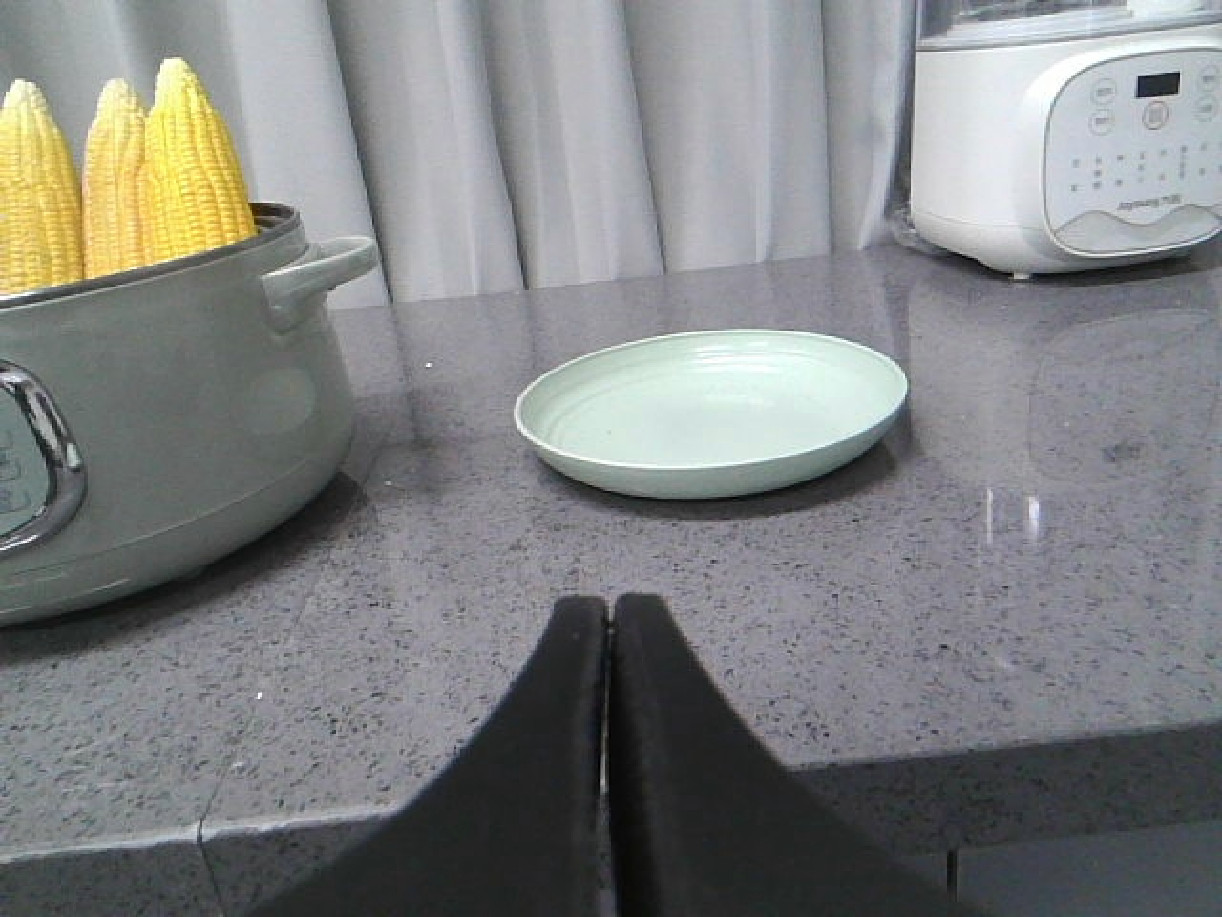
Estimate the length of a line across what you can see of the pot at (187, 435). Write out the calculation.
Physical size ≈ 12.1 cm
Endpoints: (127, 272), (230, 551)
Apparent size = √((230 − 127)² + (551 − 272)²) = 297 px
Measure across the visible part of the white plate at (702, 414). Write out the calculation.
Physical size ≈ 18.8 cm
Endpoints: (519, 430), (903, 398)
Apparent size = √((903 − 519)² + (430 − 398)²) = 385 px
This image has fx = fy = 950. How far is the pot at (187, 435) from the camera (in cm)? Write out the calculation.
Depth = focal length × physical size / apparent size = 950 × 12.1 / 297 = 38.7 cm
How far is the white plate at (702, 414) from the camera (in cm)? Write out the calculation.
Depth = focal length × physical size / apparent size = 950 × 18.8 / 385 = 46.4 cm
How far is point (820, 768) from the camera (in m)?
0.28
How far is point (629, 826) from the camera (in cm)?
8.5
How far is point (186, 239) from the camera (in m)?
0.45
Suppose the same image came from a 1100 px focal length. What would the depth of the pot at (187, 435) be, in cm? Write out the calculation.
Depth = focal length × physical size / apparent size = 1100 × 12.1 / 297 = 44.8 cm
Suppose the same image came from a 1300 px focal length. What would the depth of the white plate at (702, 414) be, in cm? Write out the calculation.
Depth = focal length × physical size / apparent size = 1300 × 18.8 / 385 = 63.5 cm
